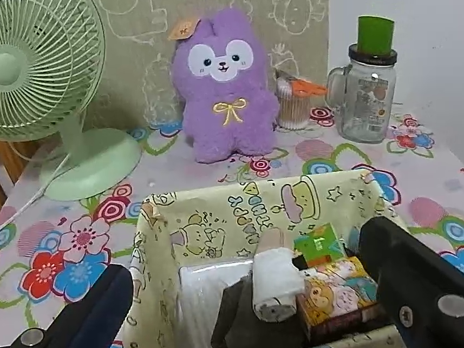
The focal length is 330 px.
[request] If the green desk fan were pushed toward the right edge of the photo, would it get horizontally farther from the purple plush? Format: JSON
[reply] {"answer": "no"}
[request] In a mirror-image copy of this picture, where would the purple plush be relative to the green desk fan: right or left? Format: JSON
[reply] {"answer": "left"}
[request] If this photo were converted to a disparity image with closer points shown lighter, which would be lighter, the purple plush or the green desk fan? Format: JSON
[reply] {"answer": "the green desk fan"}
